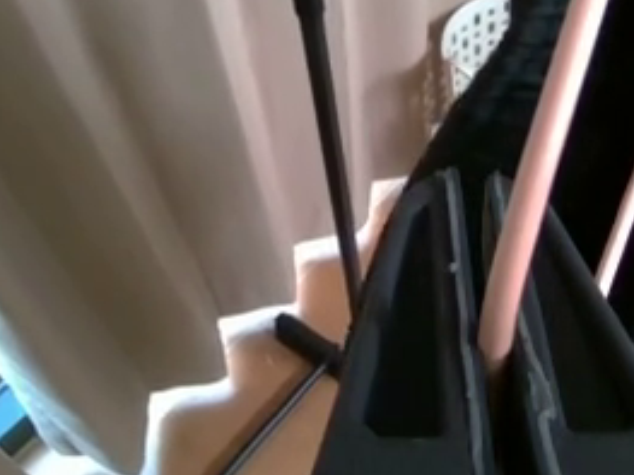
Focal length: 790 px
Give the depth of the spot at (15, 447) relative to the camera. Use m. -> 1.274 m
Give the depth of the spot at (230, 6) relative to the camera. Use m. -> 0.882 m
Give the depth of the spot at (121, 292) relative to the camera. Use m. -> 1.015 m
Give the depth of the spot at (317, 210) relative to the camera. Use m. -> 1.268 m
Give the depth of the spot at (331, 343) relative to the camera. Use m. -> 1.291 m
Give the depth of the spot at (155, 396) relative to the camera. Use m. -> 1.279 m
